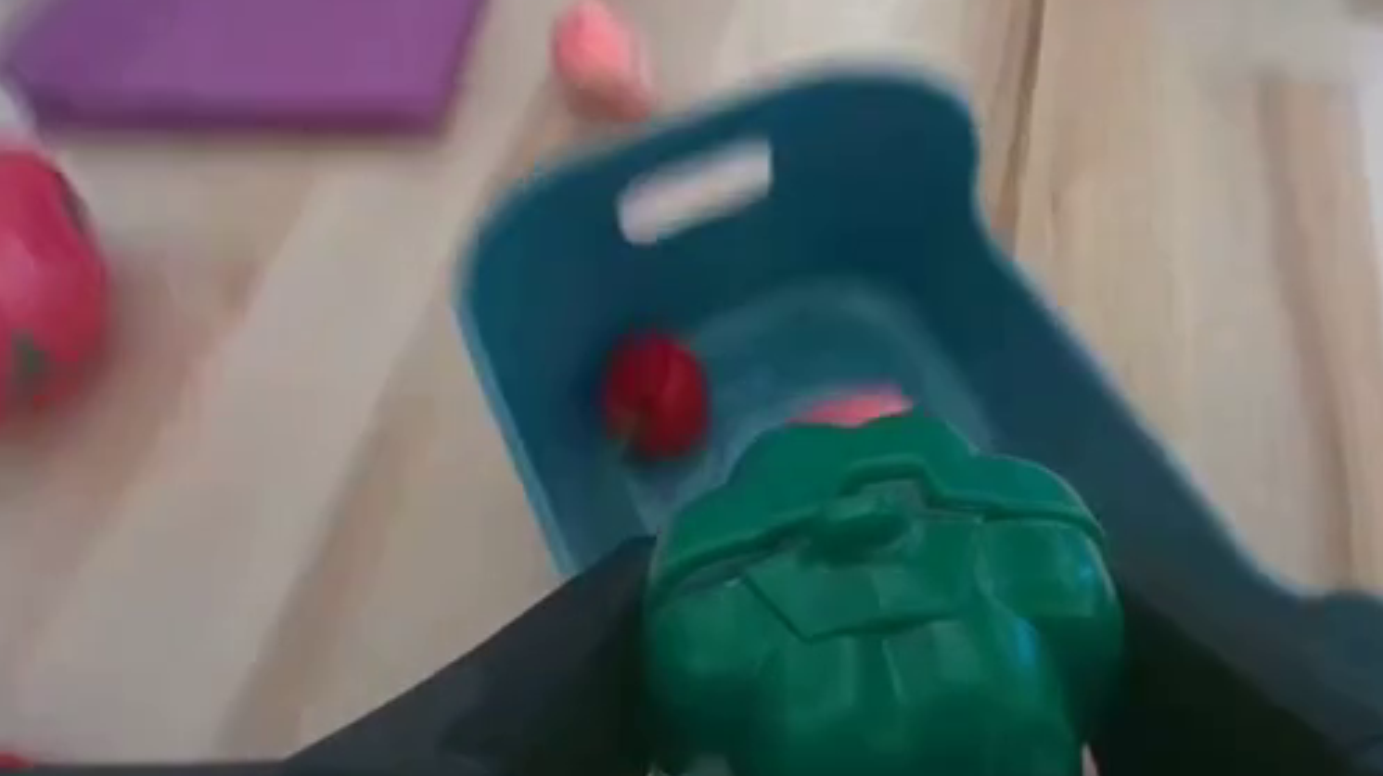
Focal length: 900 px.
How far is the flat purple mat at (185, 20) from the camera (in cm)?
24.4
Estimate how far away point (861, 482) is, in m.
0.088
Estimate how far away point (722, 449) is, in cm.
20.1
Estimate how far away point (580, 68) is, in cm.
24.2
